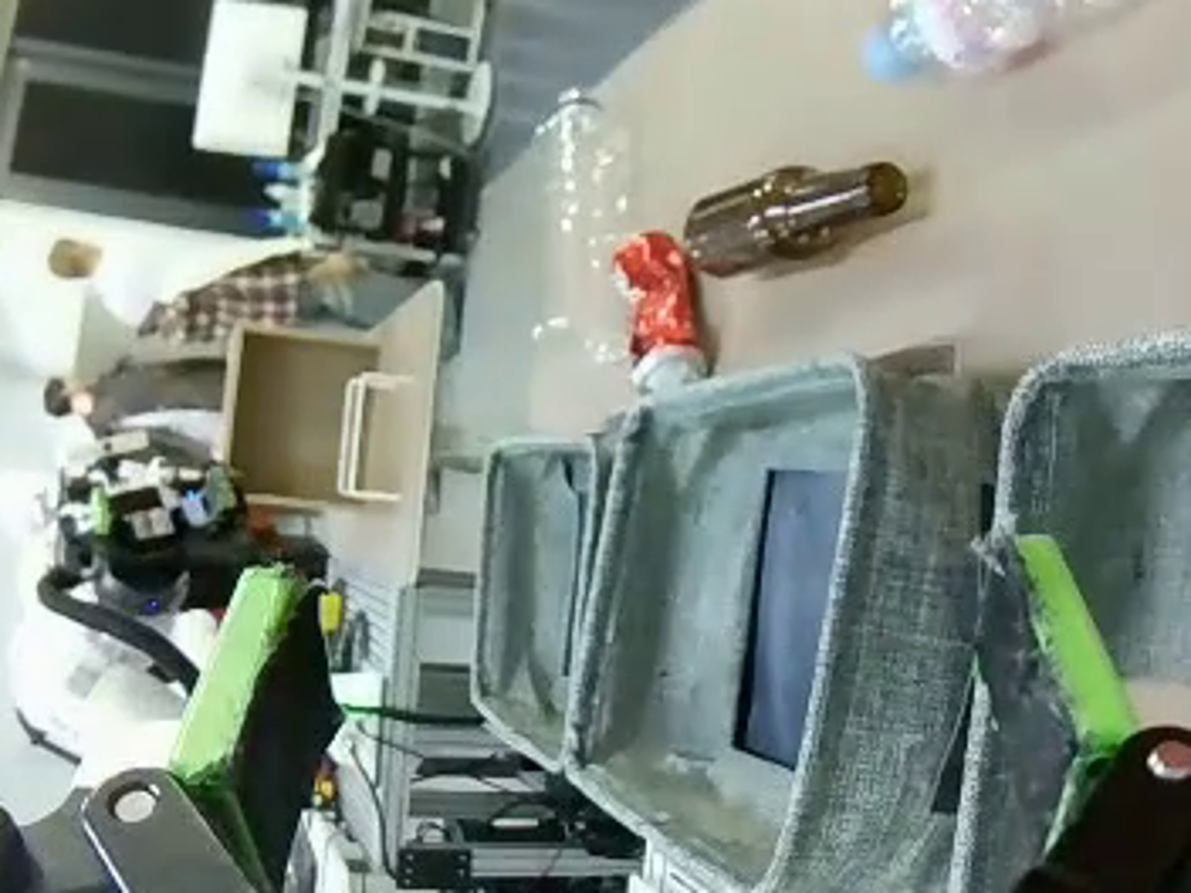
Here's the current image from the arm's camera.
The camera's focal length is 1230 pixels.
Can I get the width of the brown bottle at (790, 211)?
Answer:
5.2 centimeters
